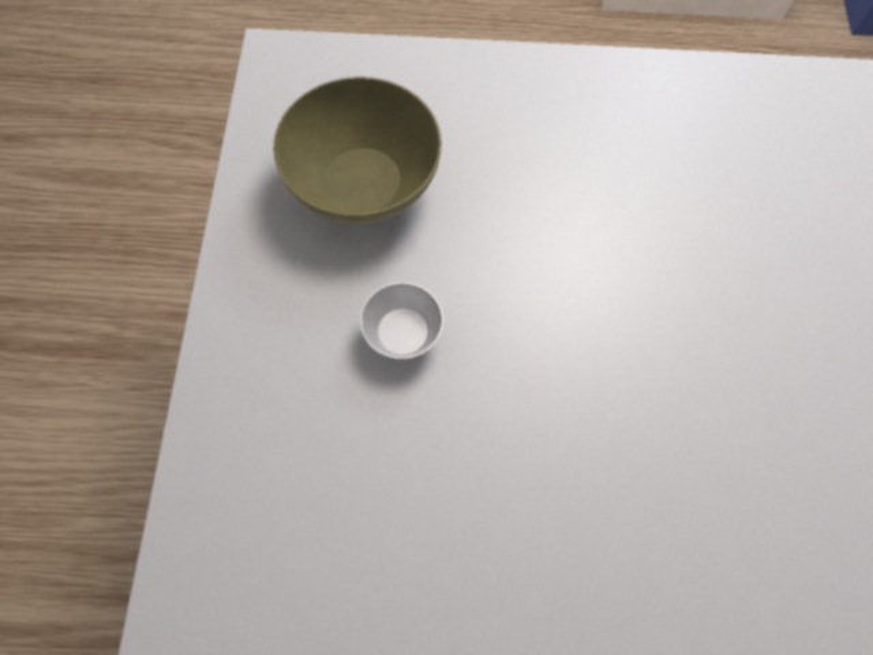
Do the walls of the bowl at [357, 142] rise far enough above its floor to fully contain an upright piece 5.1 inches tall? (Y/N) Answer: N
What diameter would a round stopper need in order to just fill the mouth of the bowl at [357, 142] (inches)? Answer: 8.2
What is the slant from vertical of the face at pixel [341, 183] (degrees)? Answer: 90
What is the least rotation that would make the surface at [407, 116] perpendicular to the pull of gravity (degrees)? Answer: 61
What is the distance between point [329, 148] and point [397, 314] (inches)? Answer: 10.5
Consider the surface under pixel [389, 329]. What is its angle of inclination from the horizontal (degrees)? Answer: 0
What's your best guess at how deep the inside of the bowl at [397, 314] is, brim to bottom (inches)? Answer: 1.5
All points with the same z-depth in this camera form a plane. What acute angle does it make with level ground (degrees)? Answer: 23
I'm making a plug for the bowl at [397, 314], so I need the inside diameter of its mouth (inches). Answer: 3.8
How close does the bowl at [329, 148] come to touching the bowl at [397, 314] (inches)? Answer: 3.3
